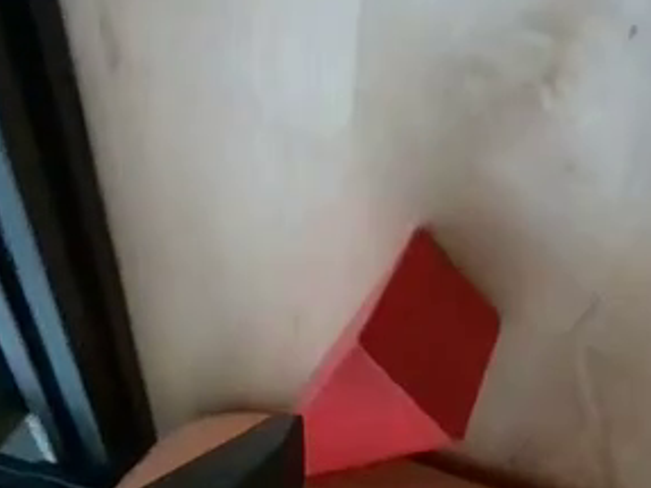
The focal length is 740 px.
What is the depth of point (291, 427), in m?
0.100
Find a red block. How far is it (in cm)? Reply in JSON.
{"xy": [400, 362], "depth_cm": 11.8}
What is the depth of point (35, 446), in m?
0.222
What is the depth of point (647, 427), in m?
0.149
